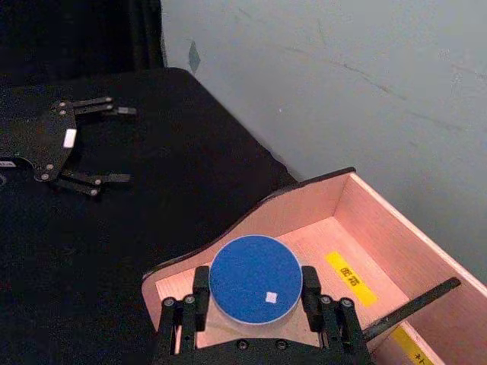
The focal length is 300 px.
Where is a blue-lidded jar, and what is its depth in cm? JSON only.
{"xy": [255, 284], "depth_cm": 14.9}
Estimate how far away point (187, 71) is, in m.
0.748
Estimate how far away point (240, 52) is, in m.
0.507
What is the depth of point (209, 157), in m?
0.487
